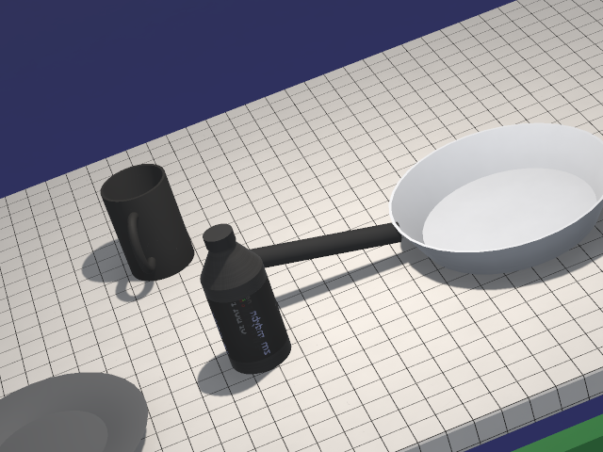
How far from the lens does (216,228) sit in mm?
1634

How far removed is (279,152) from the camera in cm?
204.4

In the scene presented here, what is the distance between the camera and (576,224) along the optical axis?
1672mm

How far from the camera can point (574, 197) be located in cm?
177.9

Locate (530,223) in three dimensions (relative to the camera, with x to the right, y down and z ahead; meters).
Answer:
(0.238, -0.002, 1.760)

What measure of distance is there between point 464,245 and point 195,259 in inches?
12.47

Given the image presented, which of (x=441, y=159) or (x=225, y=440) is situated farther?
(x=441, y=159)

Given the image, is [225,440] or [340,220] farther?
[340,220]

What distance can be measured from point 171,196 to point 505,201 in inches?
14.30

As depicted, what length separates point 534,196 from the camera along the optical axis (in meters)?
1.80

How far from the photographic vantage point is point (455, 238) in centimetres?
177.5

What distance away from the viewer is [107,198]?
1.87m

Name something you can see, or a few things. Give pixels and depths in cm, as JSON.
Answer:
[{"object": "bottle", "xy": [242, 303], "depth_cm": 163.4}, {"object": "pan", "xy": [483, 202], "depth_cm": 181.8}]

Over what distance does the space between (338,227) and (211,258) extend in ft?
0.88

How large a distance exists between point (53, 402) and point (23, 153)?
7.630 ft

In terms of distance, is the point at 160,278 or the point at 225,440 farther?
the point at 160,278

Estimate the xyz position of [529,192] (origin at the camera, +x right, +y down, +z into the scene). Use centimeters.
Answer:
(24.4, -3.6, 181.0)

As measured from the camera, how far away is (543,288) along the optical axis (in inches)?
65.60
